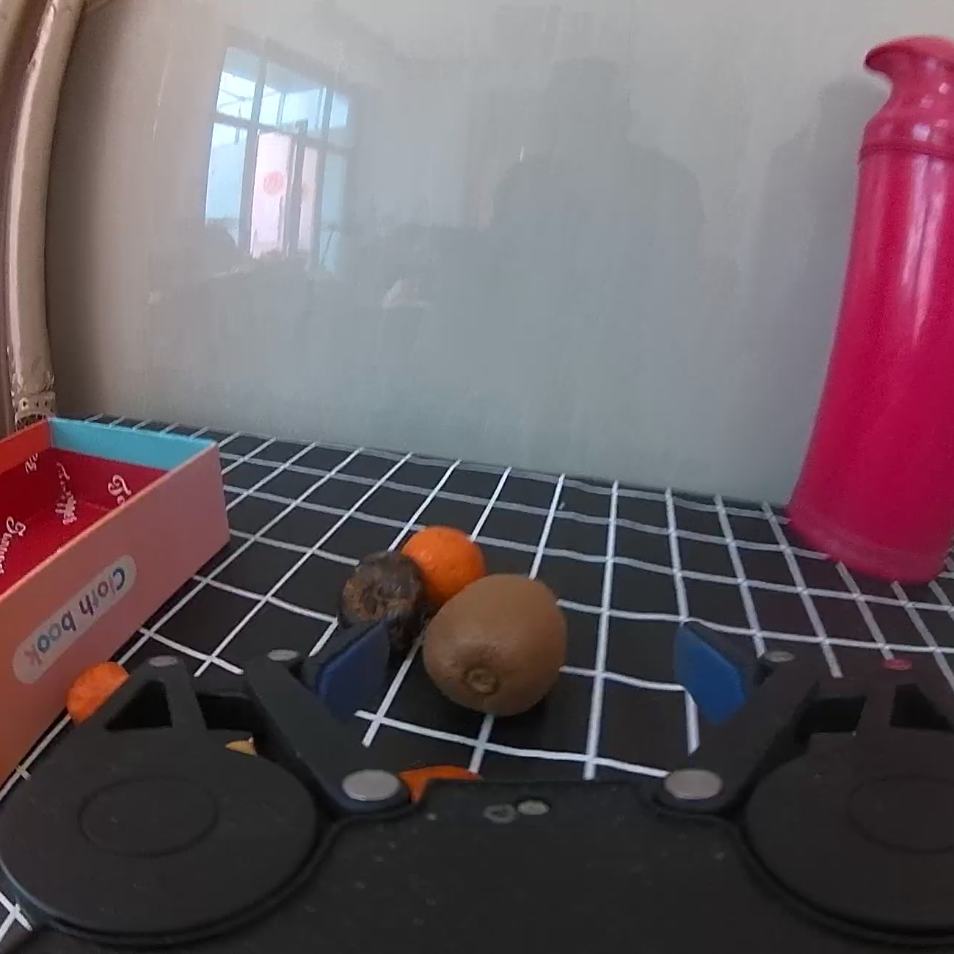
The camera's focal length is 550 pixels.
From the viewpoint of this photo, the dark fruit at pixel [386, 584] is 20.5 cm away.
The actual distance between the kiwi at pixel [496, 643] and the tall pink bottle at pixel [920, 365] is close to 29.1 cm.
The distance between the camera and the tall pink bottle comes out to 26.3 cm.
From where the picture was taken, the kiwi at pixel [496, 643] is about 17.1 cm away.
